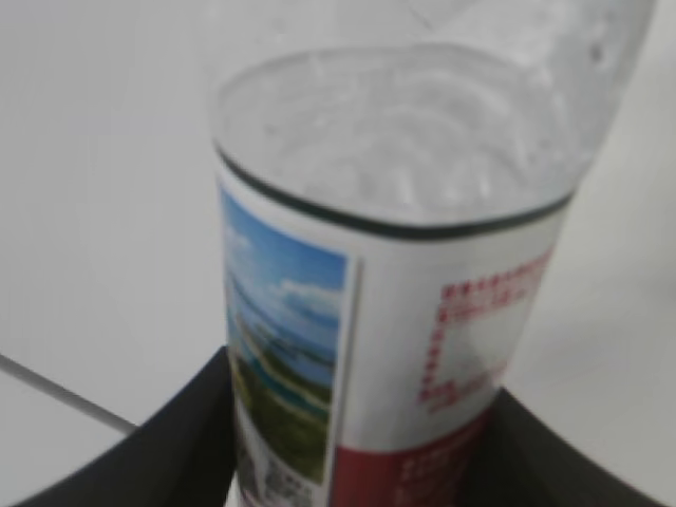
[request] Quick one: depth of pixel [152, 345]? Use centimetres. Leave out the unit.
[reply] 30.5
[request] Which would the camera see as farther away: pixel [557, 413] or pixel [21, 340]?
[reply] pixel [21, 340]
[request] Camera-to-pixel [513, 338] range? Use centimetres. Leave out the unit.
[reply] 21.1
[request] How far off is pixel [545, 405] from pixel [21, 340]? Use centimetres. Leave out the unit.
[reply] 29.7
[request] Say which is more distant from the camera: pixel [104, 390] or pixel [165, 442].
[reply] pixel [104, 390]
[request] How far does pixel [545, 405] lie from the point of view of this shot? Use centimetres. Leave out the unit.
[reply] 18.6
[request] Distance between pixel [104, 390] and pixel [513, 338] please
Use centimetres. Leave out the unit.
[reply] 25.4
